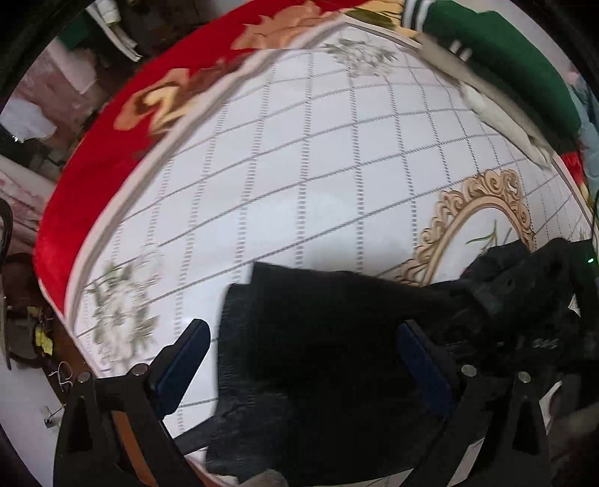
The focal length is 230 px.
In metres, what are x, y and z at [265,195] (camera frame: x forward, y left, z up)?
(0.217, 0.032, 0.054)

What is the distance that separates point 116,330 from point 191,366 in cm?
20.7

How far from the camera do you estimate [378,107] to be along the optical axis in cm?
23.2

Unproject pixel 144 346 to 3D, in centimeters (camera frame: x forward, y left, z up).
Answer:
(19.1, 16.5, -10.1)

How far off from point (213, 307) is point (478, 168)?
1.123 ft

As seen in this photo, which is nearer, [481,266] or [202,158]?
[481,266]

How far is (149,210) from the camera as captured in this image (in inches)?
8.79

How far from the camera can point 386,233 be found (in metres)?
0.204

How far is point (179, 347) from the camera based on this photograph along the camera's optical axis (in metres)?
0.079

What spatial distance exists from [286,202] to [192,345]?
159mm

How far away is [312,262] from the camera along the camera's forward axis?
20.3 cm

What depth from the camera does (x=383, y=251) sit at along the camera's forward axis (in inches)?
7.95

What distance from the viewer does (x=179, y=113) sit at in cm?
24.7

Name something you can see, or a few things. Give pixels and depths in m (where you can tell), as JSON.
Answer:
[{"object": "black garment", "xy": [330, 359]}, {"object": "red floral blanket", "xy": [124, 124], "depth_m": 0.249}, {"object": "green garment", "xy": [505, 56]}, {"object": "white checked bed cover", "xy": [299, 168], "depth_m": 0.220}]

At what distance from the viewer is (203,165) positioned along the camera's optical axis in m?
0.229

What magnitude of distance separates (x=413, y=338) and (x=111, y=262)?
12.22 inches
